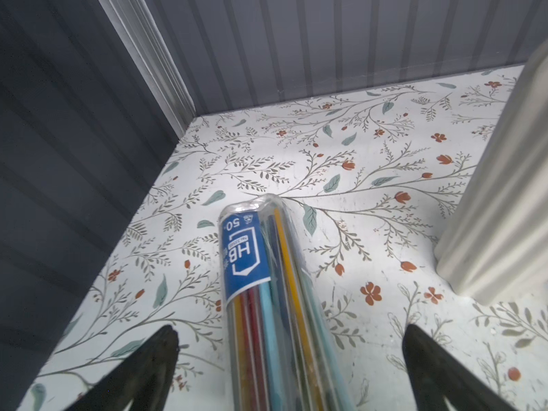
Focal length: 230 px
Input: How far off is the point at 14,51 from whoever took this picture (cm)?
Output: Looks like 25.5cm.
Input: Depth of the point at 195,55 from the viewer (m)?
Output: It's 0.412m away.
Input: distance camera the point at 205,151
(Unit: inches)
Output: 14.7in or so.
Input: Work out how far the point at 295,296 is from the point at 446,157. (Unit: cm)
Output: It's about 23.6cm.
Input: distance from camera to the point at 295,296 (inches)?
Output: It's 5.7in away.
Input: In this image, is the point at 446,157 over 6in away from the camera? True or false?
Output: True
